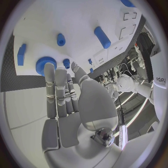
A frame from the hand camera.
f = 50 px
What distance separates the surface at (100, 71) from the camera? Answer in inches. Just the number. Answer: 20.1
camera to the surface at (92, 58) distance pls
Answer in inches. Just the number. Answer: 7.7
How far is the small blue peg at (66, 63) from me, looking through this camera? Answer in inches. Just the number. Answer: 5.3
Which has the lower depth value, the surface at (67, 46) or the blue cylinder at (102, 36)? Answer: blue cylinder at (102, 36)
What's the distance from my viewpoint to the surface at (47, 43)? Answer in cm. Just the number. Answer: 6.4
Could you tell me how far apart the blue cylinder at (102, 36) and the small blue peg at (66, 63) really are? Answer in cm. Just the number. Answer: 11.0
